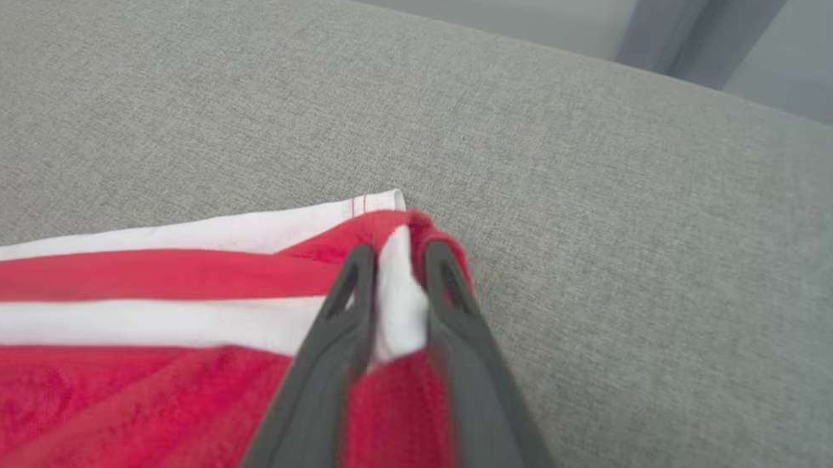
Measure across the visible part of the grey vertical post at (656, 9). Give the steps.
Physical size ~ 4.1 cm
Edges: (637, 2), (679, 18)
Apparent size = sqrt((679 - 637)**2 + (18 - 2)**2) = 45 px
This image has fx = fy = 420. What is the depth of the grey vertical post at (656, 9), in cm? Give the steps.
Distance from the camera = focal length * physical size / apparent size = 420 * 4.1 / 45 = 38.3 cm
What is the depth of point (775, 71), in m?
0.383
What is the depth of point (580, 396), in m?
0.142
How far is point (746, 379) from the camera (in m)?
0.141
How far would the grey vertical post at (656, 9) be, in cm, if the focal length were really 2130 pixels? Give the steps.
Distance from the camera = focal length * physical size / apparent size = 2130 * 4.1 / 45 = 194.1 cm
